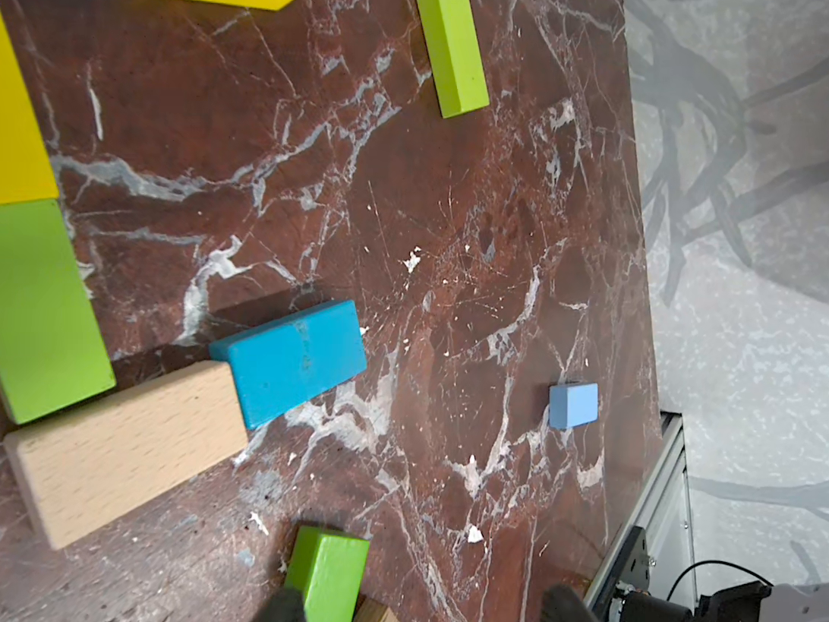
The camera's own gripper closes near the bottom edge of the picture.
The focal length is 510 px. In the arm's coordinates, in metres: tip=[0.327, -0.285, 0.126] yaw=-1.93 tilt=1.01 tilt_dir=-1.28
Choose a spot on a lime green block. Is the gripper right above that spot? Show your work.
Lime green block: pixel (9, 247)
Going straight down, the gripper lands at: (152, 507)
Offset right in the image ≈ -0.043 m
Offset up in the image ≈ 0.070 m
Image right, in the arm's axes = (cos(yaw), sin(yaw)) = (cos(-1.93), sin(-1.93)) = (-0.352, -0.936)
Image up, in the arm's axes = (-sin(yaw), cos(yaw)) = (0.936, -0.352)
Move = offset right · image right + offset up · image up = -0.043 · (-0.352, -0.936) + 0.070 · (0.936, -0.352) = (0.081, 0.016) m
New position = tip + move = (0.327, -0.285) + (0.081, 0.016) = (0.408, -0.269) m
Length of the move = √(0.081² + 0.016²) = 0.083 m
Lined up (within 0.02 m)? 0.083 ≥ 0.02, so no
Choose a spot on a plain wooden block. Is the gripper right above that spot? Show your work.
Plain wooden block: pixel (125, 447)
Going straight down, the gripper lands at: (152, 507)
Offset right in the image ≈ -0.015 m
Offset up in the image ≈ 0.021 m
Image right, in the arm's axes = (cos(yaw), sin(yaw)) = (cos(-1.93), sin(-1.93)) = (-0.352, -0.936)
Image up, in the arm's axes = (-sin(yaw), cos(yaw)) = (0.936, -0.352)
Move = offset right · image right + offset up · image up = -0.015 · (-0.352, -0.936) + 0.021 · (0.936, -0.352) = (0.025, 0.007) m
New position = tip + move = (0.327, -0.285) + (0.025, 0.007) = (0.352, -0.278) m
Length of the move = √(0.025² + 0.007²) = 0.026 m
Lined up (within 0.02 m)? 0.026 ≥ 0.02, so no
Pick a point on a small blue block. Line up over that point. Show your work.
Small blue block: pixel (297, 355)
Going straight down, the gripper lands at: (152, 507)
Offset right in the image ≈ 0.043 m
Offset up in the image ≈ 0.046 m
Image right, in the arm's axes = (cos(yaw), sin(yaw)) = (cos(-1.93), sin(-1.93)) = (-0.352, -0.936)
Image up, in the arm's axes = (-sin(yaw), cos(yaw)) = (0.936, -0.352)
Move = offset right · image right + offset up · image up = 0.043 · (-0.352, -0.936) + 0.046 · (0.936, -0.352) = (0.028, -0.056) m
New position = tip + move = (0.327, -0.285) + (0.028, -0.056) = (0.355, -0.341) m
Length of the move = √(0.028² + (-0.056)²) = 0.063 m
Lined up before moving (within 0.02 m)? 0.063 ≥ 0.02, so no
